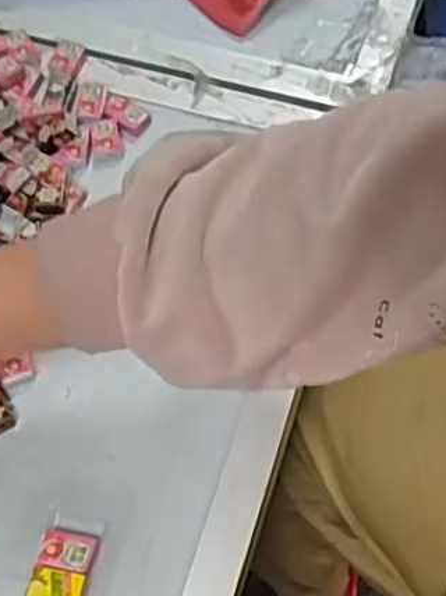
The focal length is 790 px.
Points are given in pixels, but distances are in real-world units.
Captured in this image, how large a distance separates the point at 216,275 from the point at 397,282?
2.64 inches

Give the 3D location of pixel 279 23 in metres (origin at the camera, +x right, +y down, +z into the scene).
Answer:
(0.039, -0.181, 0.535)

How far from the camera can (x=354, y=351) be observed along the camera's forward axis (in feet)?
0.990

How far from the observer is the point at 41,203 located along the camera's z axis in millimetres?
472

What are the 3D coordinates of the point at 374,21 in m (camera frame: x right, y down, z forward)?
(0.103, -0.184, 0.532)

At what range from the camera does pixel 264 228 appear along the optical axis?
28.5cm

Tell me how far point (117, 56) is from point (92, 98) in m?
0.040

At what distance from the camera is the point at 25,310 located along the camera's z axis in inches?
13.36

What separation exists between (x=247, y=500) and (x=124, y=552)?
0.065m

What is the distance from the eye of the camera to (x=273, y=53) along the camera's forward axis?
52.3 centimetres

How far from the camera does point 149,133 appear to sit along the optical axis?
1.677 ft

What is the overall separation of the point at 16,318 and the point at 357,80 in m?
0.282

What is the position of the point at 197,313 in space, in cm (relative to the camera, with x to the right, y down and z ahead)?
(-0.9, 0.6, 30.1)

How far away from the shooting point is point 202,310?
0.985 feet

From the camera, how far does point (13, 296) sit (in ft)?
1.114

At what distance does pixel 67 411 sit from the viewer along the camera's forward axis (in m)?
0.430

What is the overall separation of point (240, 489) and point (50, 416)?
0.365 feet
